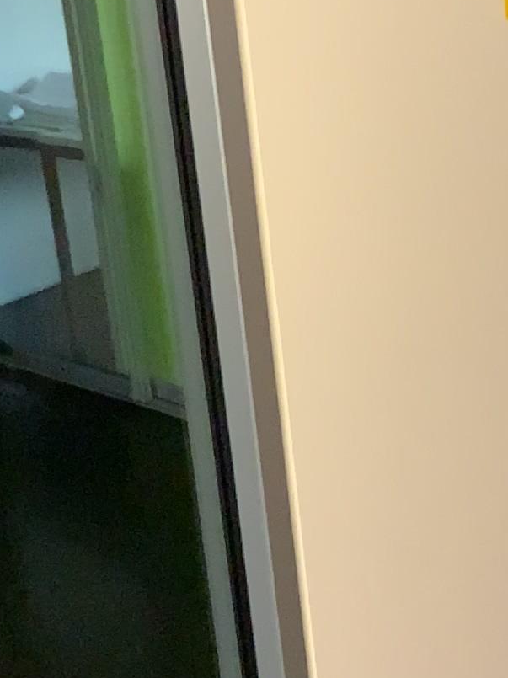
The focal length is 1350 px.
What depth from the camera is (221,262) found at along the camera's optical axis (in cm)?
114

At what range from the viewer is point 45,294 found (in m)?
4.44

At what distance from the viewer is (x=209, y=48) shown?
3.53ft

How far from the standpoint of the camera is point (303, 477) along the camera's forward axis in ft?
4.12

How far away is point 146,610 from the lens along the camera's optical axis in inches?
114

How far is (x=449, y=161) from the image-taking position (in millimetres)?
1326

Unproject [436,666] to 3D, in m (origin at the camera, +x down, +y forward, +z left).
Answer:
(0.35, 1.47, -0.20)

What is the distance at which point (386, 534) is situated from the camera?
54.0 inches

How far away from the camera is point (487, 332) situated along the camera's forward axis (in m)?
1.43

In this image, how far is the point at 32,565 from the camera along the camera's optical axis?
312 cm

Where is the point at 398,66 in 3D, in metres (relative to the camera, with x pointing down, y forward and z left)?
(-0.25, 1.24, -0.14)
